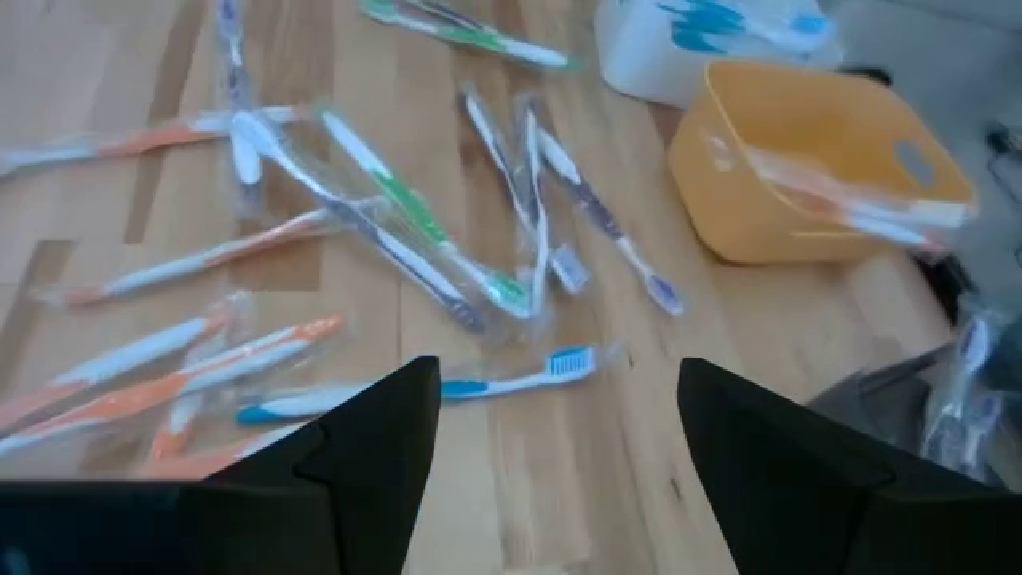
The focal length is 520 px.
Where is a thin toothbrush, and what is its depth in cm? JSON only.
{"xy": [661, 289], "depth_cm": 33.9}
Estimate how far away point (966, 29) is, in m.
3.35
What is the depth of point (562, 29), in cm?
48.6
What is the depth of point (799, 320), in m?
0.38
